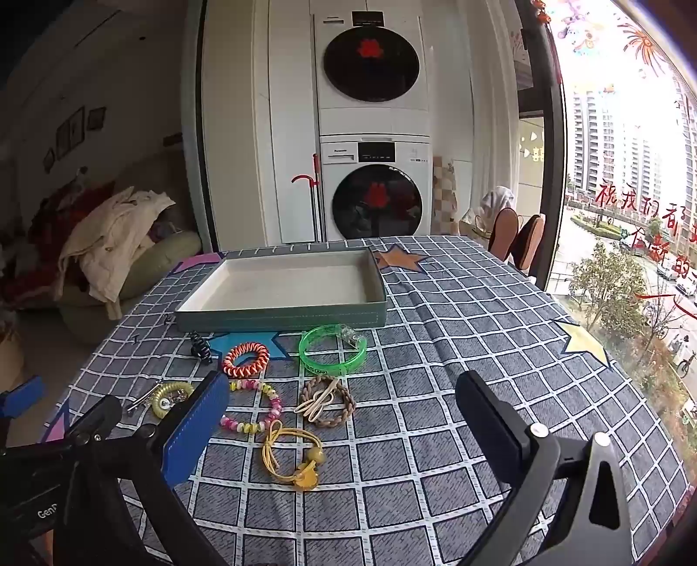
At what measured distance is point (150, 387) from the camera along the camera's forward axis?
24.1 centimetres

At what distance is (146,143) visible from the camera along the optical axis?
5.146 ft

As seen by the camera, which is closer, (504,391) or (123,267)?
(504,391)

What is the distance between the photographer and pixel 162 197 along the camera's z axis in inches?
42.52

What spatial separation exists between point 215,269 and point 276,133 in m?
1.143

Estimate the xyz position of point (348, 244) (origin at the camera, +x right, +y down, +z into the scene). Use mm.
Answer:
(16, -123, 618)

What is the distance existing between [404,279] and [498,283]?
175mm

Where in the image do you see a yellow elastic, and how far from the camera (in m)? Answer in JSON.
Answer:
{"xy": [292, 453], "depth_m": 0.187}

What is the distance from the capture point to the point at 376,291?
39.9 cm

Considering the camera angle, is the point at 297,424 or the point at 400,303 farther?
the point at 400,303

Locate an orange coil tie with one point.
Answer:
[246,358]

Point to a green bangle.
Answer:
(333, 350)

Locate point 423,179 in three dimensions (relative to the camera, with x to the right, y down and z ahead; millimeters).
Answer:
(448, -644, 1317)

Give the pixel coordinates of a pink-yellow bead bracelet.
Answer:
[257, 405]

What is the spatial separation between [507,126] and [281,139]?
1162 mm

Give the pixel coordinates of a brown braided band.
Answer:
(326, 402)

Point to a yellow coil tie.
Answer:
(167, 398)

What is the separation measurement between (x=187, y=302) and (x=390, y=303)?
0.996 ft

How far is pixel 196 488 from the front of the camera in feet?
0.486

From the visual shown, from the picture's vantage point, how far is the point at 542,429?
0.057 m

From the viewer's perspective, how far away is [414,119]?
3.766 ft

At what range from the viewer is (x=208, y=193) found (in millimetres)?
1107
